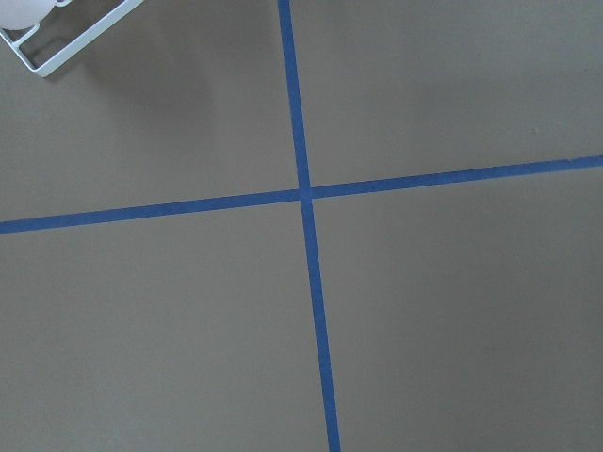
1. How far from the camera would you say the spot at pixel (x=265, y=434) is? Answer in a sentence.
The spot at pixel (x=265, y=434) is at a depth of 374 mm.
2. Is the spot at pixel (x=331, y=288) at less than 720 mm from the camera?
yep
3. How much distance separates the camera from the spot at pixel (x=381, y=348)? Answer in a sentence.
From the viewpoint of this photo, the spot at pixel (x=381, y=348) is 377 mm away.
4. What's the camera depth reading for the spot at pixel (x=108, y=118)? Answer in a sentence.
The camera is separated from the spot at pixel (x=108, y=118) by 362 mm.
5. the depth at the spot at pixel (x=240, y=79)? Answer in a sentence.
The camera sees the spot at pixel (x=240, y=79) at a depth of 367 mm.
